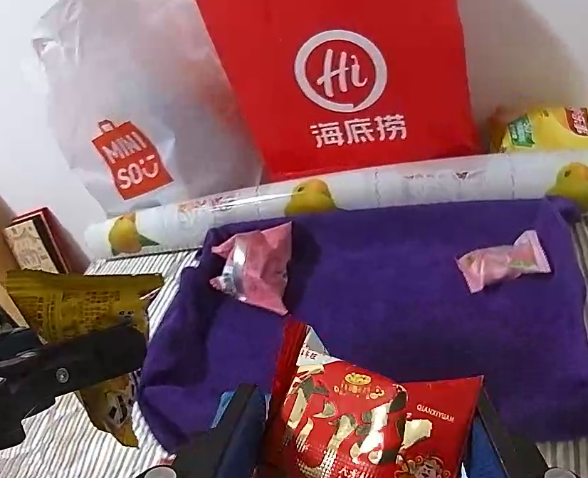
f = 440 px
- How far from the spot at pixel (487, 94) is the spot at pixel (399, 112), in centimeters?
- 16.0 cm.
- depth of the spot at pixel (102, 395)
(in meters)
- 0.164 m.
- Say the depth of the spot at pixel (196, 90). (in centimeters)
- 45.0 cm.
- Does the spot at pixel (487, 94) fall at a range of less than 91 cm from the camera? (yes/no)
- Yes.
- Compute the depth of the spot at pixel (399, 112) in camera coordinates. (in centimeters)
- 39.3 cm.
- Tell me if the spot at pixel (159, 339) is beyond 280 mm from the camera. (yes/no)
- Yes.
